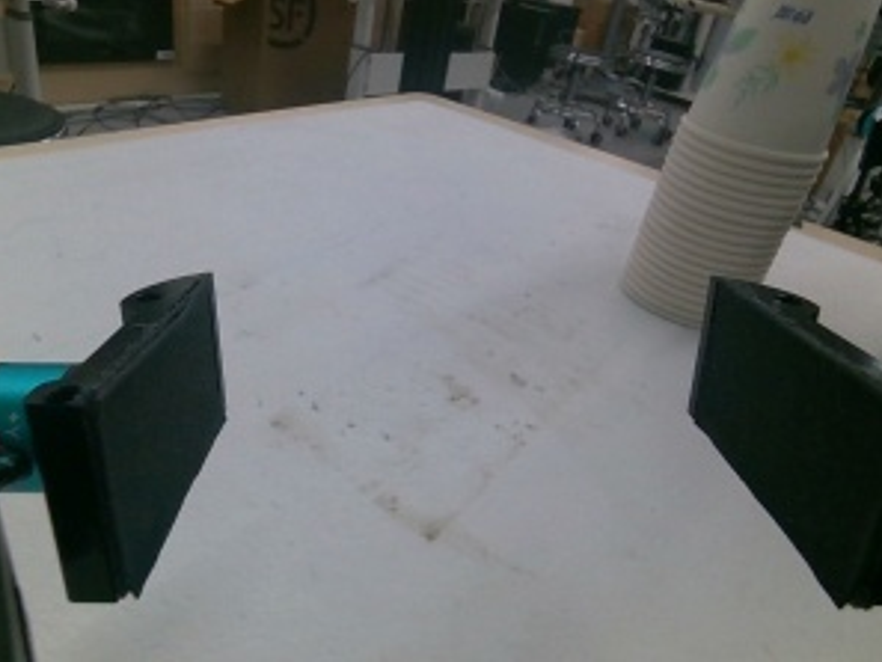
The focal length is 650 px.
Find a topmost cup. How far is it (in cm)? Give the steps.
Pixel: (773, 87)
Endpoints: (733, 28), (854, 76)
Apparent size = sqrt((854 - 733)^2 + (76 - 28)^2) = 130 px
Physical size ≈ 5.8 cm
Distance = focal length * physical size / apparent size = 650 * 5.8 / 130 = 29.0 cm
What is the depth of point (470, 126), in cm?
65.9
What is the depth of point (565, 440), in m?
0.250
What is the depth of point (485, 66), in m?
2.705
